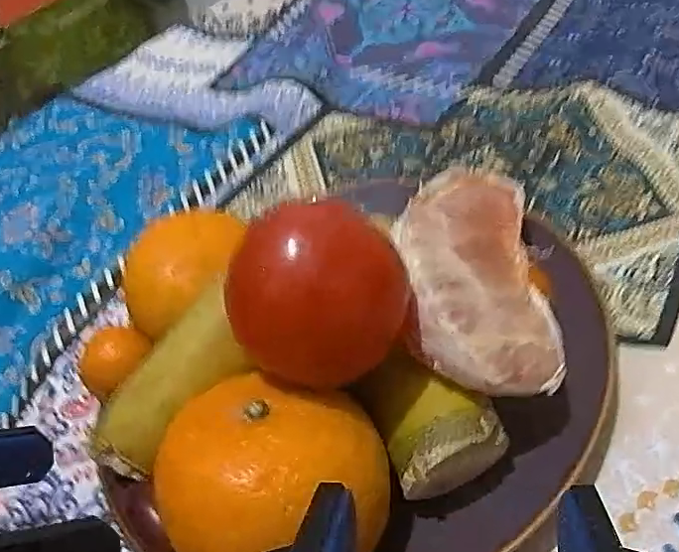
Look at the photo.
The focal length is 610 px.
From this vantage point, how far off is the spot at pixel [1, 337]? Use centimeters. 30.5 cm.
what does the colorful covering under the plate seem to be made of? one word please fabric
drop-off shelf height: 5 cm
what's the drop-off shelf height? 5 cm
From this vantage point, how far off is the peeled citrus seen at [485, 292]? Use centimeters. 17.1 cm.
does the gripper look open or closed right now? it looks open, with its dark fingertips spread apart.
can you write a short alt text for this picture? a dark plate piled with fruit, including oranges and a shiny red tomato, sits on a colorful patterned cloth.
Depth of the spot at pixel [227, 551] from the viewer? Use centimeters. 14.0 cm.
Camera distance of the spot at pixel [250, 268]? Use centimeters. 15.1 cm.
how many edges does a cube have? 12 edges
